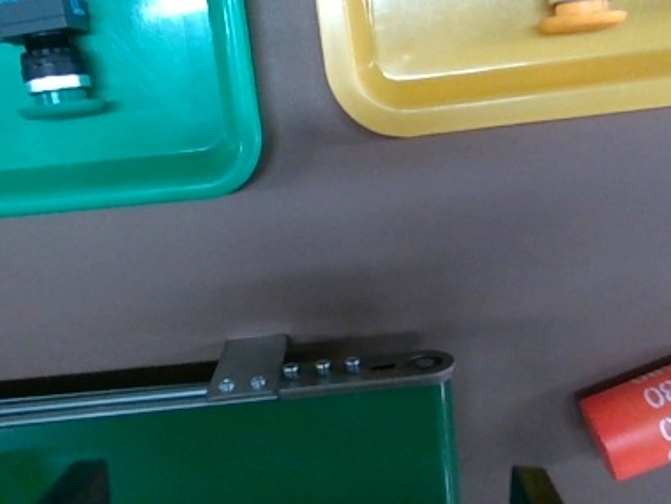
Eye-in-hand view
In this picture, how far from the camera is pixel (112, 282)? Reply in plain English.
About 37.5 cm.
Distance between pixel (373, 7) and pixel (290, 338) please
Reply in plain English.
Close to 18.0 cm.
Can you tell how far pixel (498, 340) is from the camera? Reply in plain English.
About 37.7 cm from the camera.
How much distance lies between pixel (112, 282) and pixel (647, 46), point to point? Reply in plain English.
Looks like 30.4 cm.
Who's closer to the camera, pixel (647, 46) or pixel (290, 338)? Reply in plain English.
Pixel (647, 46), I think.
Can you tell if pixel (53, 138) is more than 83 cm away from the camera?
no
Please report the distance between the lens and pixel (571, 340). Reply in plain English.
Pixel (571, 340) sits about 37.6 cm away.
